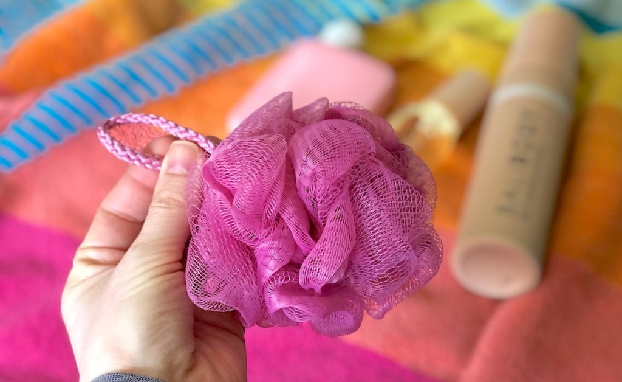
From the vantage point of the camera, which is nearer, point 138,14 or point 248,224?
point 248,224

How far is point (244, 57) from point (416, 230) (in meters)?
0.48

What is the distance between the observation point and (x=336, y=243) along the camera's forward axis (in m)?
0.26

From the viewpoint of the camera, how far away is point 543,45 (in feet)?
1.96

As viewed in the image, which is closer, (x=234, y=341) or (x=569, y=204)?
(x=234, y=341)

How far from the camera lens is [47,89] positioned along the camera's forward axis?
2.14 feet

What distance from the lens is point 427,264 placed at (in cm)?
32

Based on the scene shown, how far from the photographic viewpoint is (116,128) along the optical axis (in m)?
0.39

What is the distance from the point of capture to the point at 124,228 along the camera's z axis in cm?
39

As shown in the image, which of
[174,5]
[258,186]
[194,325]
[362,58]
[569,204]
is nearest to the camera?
[258,186]

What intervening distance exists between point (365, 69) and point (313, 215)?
401mm

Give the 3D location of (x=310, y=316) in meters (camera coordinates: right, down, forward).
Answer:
(0.00, 0.07, 0.28)

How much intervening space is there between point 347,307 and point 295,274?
0.04 m

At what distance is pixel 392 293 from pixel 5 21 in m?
0.68

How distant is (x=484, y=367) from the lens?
0.48 metres

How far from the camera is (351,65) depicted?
2.13 feet

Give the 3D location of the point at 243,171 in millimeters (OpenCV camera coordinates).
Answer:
(-35, -10, 271)

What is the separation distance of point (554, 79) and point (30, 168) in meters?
0.60

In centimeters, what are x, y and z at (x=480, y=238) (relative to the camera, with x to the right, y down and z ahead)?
(16, 4, 49)

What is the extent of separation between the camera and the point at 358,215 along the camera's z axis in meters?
0.28

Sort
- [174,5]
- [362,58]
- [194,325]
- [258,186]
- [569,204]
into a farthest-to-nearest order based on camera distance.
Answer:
[174,5] → [362,58] → [569,204] → [194,325] → [258,186]

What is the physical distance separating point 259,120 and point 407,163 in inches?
3.9
